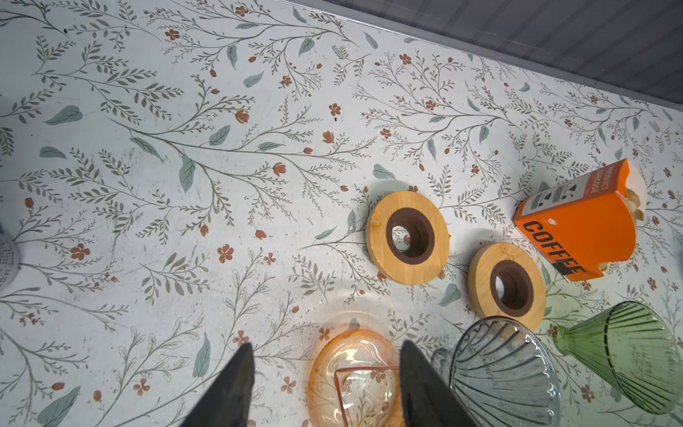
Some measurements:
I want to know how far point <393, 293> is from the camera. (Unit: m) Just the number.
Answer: 0.321
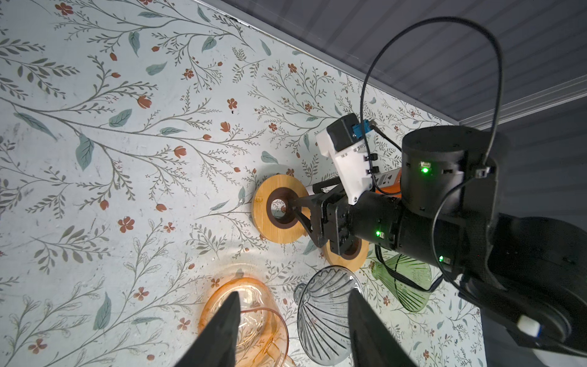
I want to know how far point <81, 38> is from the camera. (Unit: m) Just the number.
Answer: 0.257
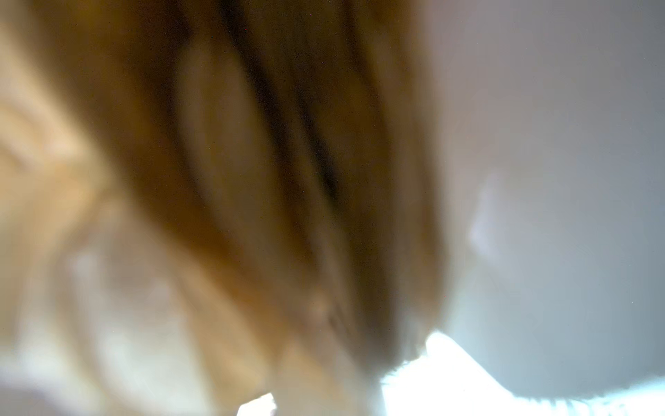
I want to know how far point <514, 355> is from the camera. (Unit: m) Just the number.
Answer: 0.122
